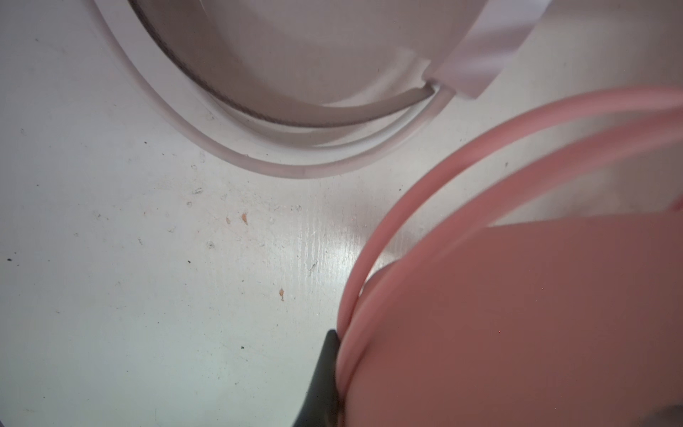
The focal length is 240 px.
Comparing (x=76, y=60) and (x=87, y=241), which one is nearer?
(x=76, y=60)

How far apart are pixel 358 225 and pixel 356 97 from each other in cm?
7.6

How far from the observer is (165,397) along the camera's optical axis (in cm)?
23.7

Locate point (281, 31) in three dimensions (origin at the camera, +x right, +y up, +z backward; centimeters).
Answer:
(-3.4, 9.1, -13.1)

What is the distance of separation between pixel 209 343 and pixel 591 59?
1.062 ft

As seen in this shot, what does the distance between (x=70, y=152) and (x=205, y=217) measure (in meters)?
0.093

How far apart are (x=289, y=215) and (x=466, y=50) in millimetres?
128

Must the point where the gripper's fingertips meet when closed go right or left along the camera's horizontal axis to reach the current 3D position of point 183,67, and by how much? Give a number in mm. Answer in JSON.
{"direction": "left", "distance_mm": 66}

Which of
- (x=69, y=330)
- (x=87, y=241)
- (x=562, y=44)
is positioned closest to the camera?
(x=562, y=44)

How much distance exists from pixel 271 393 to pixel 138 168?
213 millimetres

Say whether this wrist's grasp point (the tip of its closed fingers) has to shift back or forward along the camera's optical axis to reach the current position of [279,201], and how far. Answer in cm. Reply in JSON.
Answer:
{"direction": "forward", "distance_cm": 6.9}

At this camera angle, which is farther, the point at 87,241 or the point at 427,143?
the point at 87,241

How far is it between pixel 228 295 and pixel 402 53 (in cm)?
20.0

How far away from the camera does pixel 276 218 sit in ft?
0.550

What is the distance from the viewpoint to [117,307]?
0.657 feet

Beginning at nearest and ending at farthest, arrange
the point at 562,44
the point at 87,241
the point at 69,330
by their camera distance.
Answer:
1. the point at 562,44
2. the point at 87,241
3. the point at 69,330

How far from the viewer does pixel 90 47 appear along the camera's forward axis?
0.137 metres

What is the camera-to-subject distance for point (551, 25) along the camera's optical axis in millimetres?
125

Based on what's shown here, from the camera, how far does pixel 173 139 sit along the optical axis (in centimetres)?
15.3

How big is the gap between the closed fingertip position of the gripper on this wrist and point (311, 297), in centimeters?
9.9

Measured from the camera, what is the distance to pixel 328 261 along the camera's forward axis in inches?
6.99

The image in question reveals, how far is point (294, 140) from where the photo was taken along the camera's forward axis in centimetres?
15.0

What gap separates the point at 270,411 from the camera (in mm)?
237

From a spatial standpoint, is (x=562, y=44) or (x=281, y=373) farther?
(x=281, y=373)

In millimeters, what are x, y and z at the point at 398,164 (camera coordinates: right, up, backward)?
(35, 27, -152)

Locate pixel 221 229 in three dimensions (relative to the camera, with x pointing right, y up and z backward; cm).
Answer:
(-8.8, -1.4, -17.2)

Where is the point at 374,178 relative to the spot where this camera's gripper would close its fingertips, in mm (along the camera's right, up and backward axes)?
(21, 70, -62)
